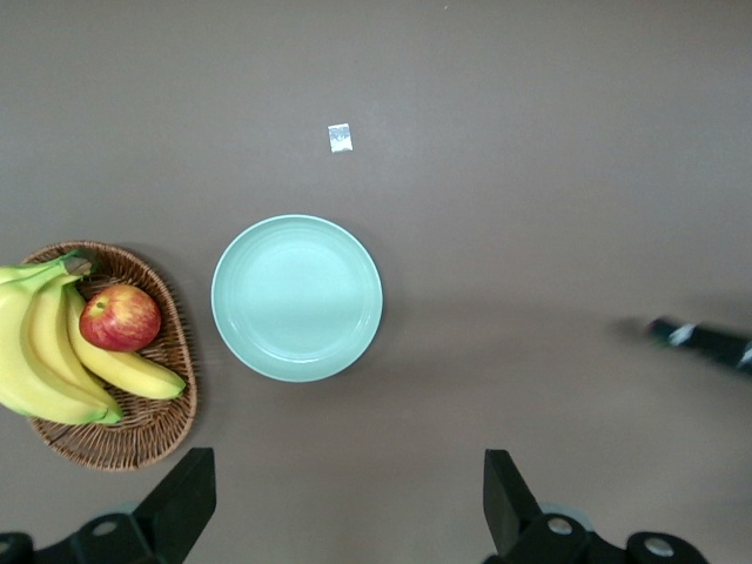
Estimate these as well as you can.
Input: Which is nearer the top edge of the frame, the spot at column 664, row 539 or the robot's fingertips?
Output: The robot's fingertips are nearer the top of the frame than the spot at column 664, row 539.
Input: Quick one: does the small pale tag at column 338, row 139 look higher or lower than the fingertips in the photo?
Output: The small pale tag at column 338, row 139 is higher in the photo.
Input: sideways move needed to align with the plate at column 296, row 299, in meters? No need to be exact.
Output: Best guess: 0.09 meters left.
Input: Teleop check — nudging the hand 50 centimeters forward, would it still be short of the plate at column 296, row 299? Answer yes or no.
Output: No.
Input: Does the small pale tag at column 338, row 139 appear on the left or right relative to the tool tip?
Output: The answer is left.
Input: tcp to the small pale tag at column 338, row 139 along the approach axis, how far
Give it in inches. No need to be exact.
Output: Approx. 15 inches.
